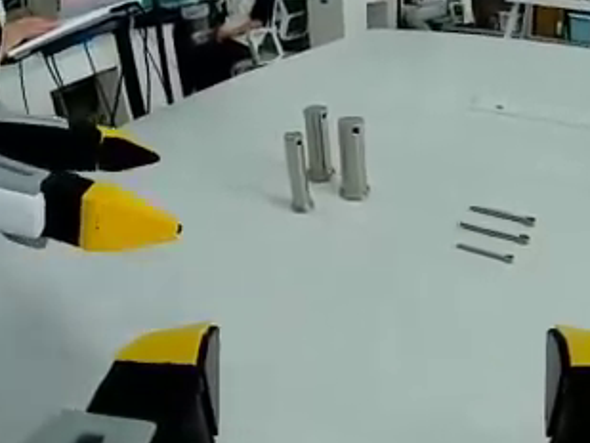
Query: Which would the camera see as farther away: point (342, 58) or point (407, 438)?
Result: point (342, 58)
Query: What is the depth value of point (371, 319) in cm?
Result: ~21.9 cm
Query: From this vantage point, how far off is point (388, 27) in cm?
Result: ~356.3 cm
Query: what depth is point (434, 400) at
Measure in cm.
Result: ~16.9 cm
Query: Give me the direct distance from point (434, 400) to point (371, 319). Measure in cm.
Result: ~6.2 cm
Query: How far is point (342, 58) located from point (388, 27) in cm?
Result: ~330.7 cm
